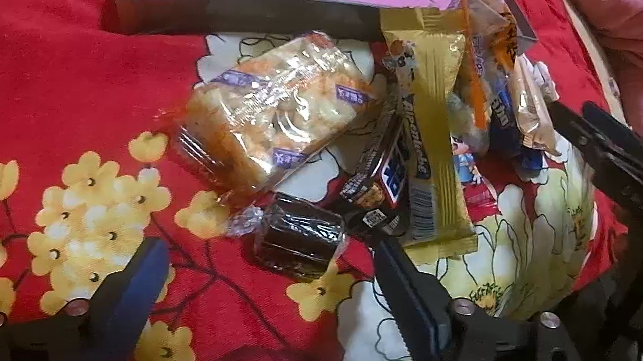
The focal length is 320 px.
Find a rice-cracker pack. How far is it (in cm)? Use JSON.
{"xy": [276, 117], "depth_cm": 12.5}
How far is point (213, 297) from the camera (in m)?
0.11
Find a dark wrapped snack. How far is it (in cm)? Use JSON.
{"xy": [300, 243], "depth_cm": 11.5}
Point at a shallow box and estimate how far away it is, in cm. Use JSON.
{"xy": [156, 12], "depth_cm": 13.5}
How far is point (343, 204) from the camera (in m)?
0.13
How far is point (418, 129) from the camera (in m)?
0.12
